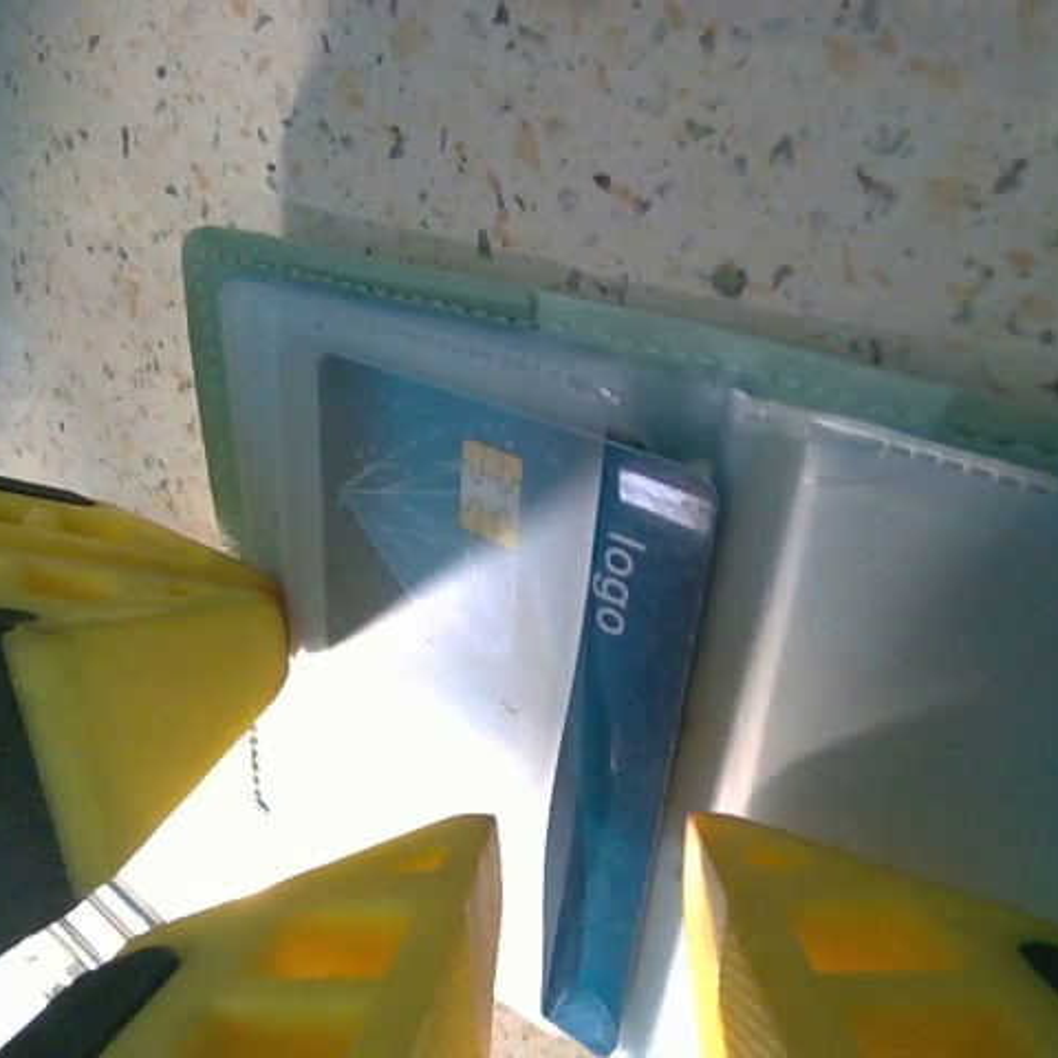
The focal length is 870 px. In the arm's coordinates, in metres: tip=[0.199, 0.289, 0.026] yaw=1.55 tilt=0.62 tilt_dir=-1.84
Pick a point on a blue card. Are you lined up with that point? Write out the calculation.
Blue card: pixel (631, 706)
Spot straight below the gripper: (632, 818)
Gap right in the picture ≈ 0.000 m
Gap up in the picture ≈ 0.015 m
Picture right, in the arm's axes = (cos(yaw), sin(yaw)) = (cos(1.55), sin(1.55)) = (0.021, 1.000)
Picture up, in the arm's axes = (-sin(yaw), cos(yaw)) = (-1.000, 0.021)
Move = gap right * picture right + gap up * picture up = 0.000 * (0.021, 1.000) + 0.015 * (-1.000, 0.021) = (-0.015, 0.000) m
Target = tip + move = (0.199, 0.289) + (-0.015, 0.000) = (0.184, 0.289) m
Length of the move = sqrt((-0.015)^2 + 0.000^2) = 0.015 m
Lined up (within 0.02 m)? 0.015 < 0.02, so yes
